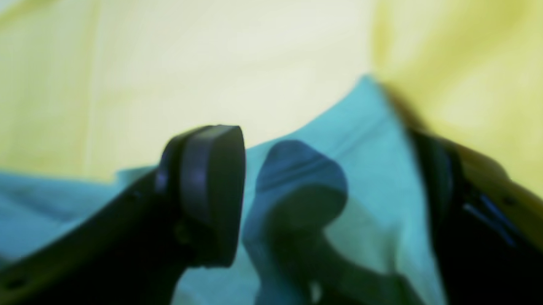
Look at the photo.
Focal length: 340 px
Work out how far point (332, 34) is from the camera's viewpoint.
roughly 14.0 cm
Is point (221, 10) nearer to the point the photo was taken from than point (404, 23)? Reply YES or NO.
NO
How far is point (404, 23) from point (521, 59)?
roughly 4.3 cm
